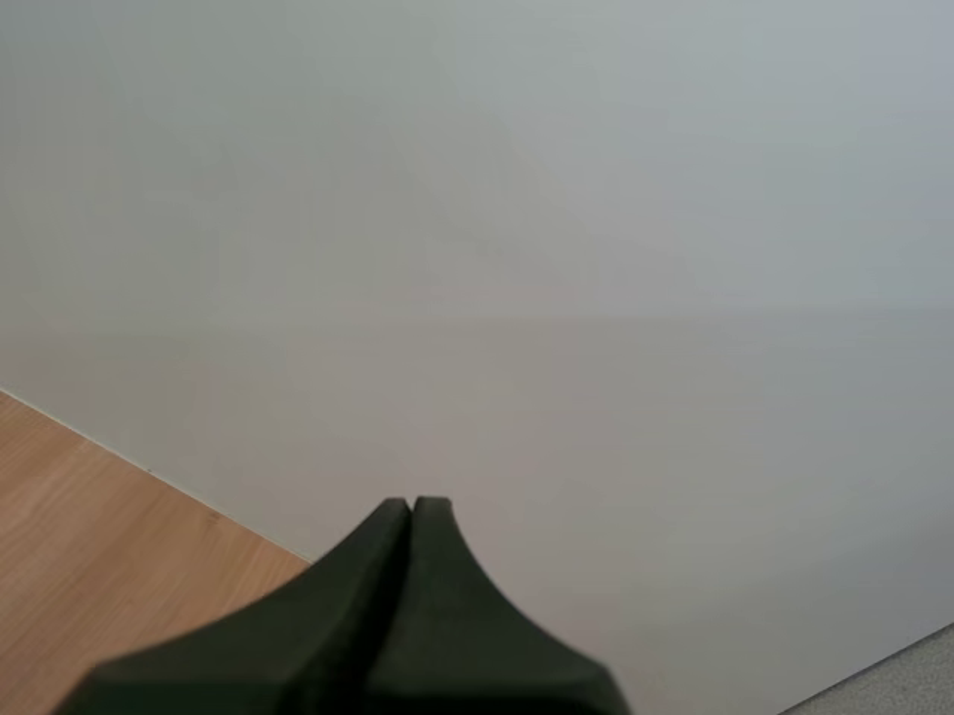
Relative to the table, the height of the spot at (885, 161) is 51.7 centimetres.
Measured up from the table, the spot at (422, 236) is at 34.8 centimetres.
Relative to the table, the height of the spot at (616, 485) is 26.0 centimetres.
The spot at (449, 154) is 40.0 centimetres above the table.
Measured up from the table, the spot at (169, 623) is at 0.0 centimetres.
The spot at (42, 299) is 12.8 centimetres above the table.
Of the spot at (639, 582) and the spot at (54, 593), the spot at (54, 593) is lower.
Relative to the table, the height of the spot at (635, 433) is 30.6 centimetres.
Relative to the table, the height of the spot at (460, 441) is 22.2 centimetres.
